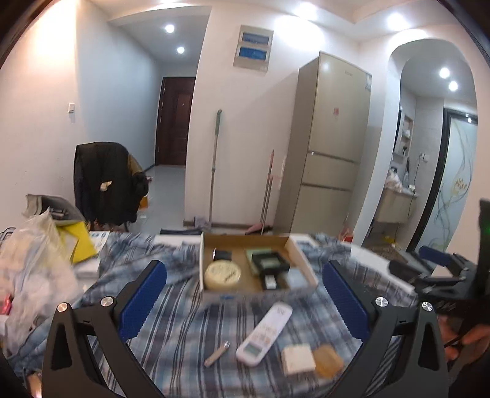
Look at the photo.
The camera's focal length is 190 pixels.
Which way should the gripper drift, right or left, to bump into the black coat? Format: JSON Answer: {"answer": "left"}
Listing the white remote and the black coat by position from left to right, someone accidentally reversed the order. Which ended up first, the white remote or the black coat? Format: JSON Answer: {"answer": "the white remote"}
